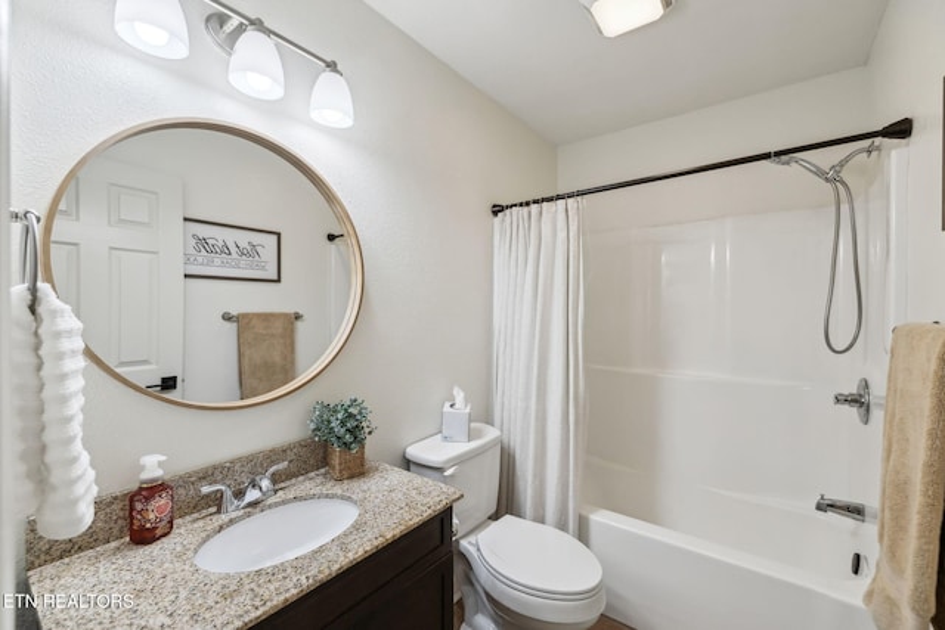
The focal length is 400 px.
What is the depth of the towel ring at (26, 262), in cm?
62.0
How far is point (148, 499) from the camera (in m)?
0.912
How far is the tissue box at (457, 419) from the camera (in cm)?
167.3
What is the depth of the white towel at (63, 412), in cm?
60.7
